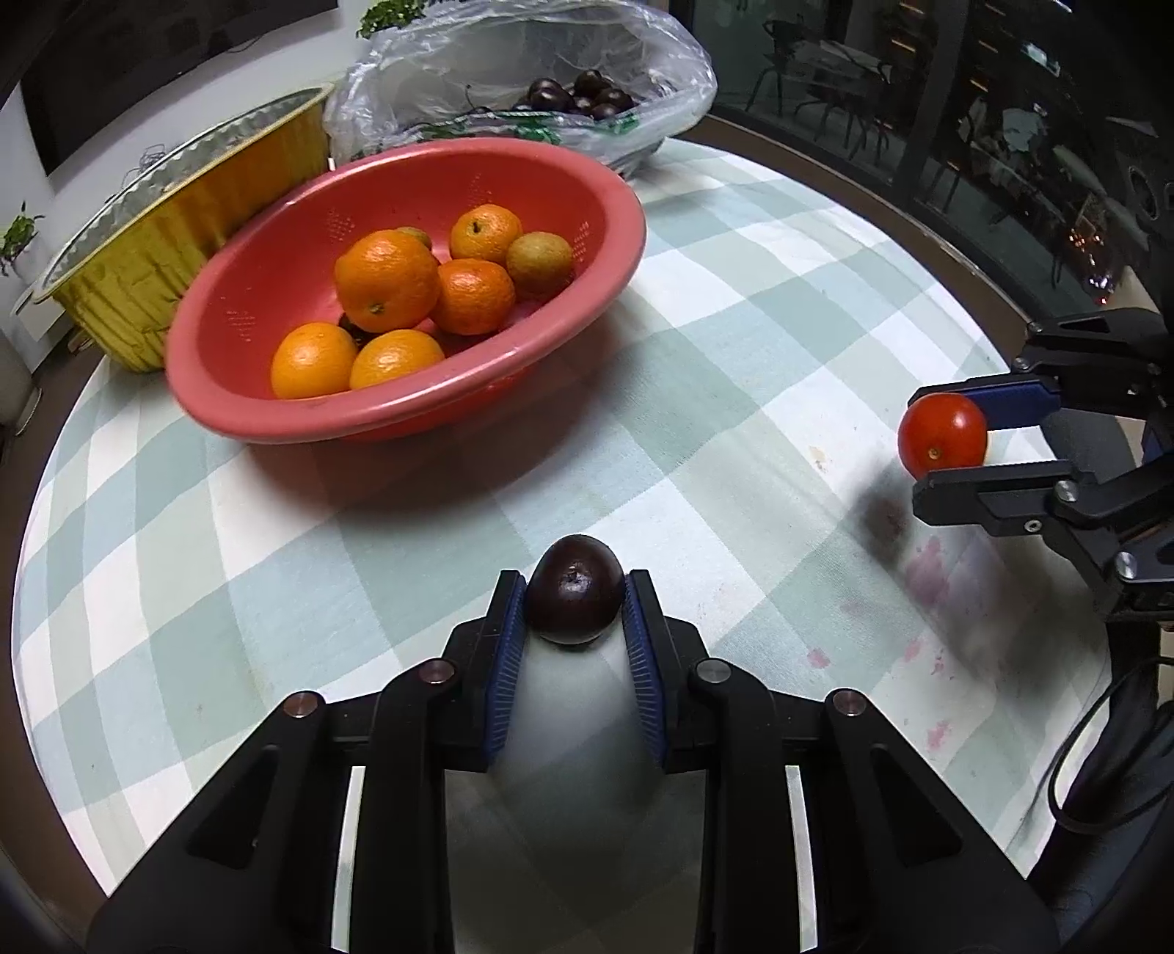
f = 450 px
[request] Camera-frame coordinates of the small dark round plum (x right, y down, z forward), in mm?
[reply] 1, 31, 107
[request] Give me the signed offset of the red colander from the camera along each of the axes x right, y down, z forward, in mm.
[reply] -64, -11, 97
